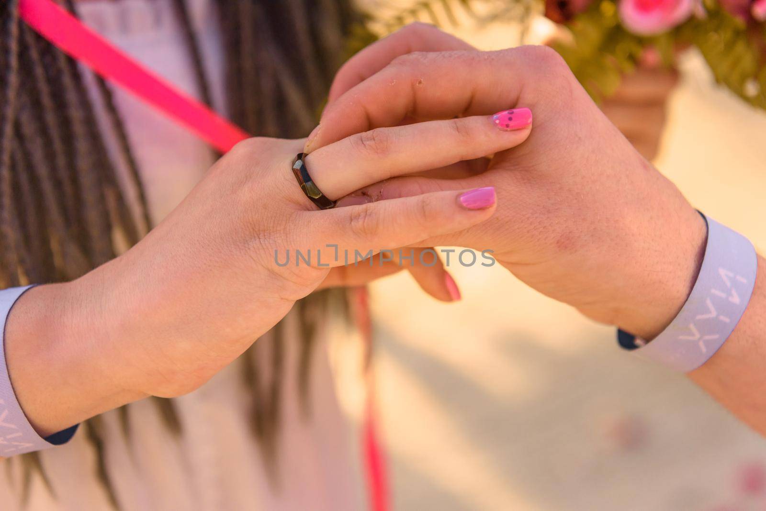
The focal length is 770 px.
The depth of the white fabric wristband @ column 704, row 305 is 27.0 centimetres.
